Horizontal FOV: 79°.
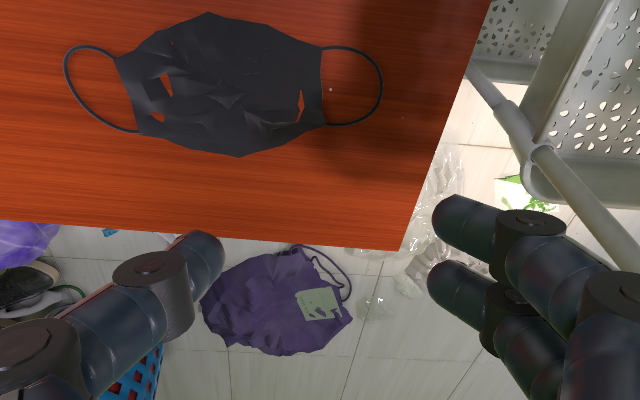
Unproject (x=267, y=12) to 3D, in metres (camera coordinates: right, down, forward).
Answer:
(-0.037, -0.133, 0.274)

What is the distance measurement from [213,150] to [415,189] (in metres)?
0.193

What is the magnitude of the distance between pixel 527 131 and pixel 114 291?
0.993 ft

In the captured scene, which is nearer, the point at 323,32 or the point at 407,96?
the point at 323,32

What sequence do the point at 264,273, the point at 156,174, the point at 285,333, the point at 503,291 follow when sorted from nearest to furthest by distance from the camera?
the point at 503,291 → the point at 156,174 → the point at 264,273 → the point at 285,333

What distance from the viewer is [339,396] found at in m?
1.419

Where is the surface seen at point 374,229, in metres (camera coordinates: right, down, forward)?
(0.058, 0.031, 0.409)

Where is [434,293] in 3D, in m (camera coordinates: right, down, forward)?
(0.037, 0.030, 0.124)

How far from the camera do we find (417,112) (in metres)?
0.324

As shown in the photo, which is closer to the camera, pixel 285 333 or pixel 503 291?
pixel 503 291

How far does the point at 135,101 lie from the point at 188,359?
3.718ft

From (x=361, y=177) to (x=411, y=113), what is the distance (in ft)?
0.248

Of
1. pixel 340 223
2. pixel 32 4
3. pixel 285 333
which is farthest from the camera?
pixel 285 333

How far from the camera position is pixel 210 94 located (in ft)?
1.017

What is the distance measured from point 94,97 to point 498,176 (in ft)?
2.419

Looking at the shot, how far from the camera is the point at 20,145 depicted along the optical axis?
0.339 metres

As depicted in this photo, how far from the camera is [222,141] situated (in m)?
0.338

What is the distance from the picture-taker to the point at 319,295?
3.392ft

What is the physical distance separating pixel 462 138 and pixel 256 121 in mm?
533

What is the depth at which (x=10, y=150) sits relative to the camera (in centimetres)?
34.2

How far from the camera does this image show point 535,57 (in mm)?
572

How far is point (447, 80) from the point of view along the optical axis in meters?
0.307

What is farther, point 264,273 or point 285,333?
point 285,333
